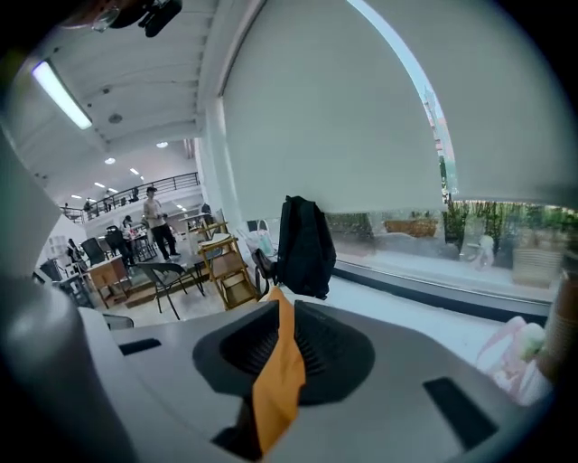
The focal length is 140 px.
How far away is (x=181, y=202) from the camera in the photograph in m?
5.499

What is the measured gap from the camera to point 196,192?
230.28 inches

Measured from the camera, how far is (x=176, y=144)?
191.16 inches

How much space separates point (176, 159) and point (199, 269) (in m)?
6.788

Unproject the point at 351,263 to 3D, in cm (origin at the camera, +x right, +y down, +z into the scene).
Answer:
(35.3, 16.0, 71.9)

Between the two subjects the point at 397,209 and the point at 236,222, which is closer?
the point at 397,209

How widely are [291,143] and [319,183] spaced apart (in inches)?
10.72

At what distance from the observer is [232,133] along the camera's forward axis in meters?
1.171

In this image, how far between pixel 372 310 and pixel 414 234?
61.2 cm

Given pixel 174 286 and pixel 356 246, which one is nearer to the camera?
pixel 356 246

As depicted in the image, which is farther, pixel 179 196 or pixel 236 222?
pixel 179 196

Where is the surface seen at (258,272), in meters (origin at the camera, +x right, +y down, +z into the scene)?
(-0.223, 0.279, 0.982)

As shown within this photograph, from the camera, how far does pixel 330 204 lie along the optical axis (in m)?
0.581

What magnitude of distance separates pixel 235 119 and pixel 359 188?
136.4cm

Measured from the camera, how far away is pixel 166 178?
492.7cm

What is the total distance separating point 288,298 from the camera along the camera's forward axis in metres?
0.495

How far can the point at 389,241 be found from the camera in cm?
80.2
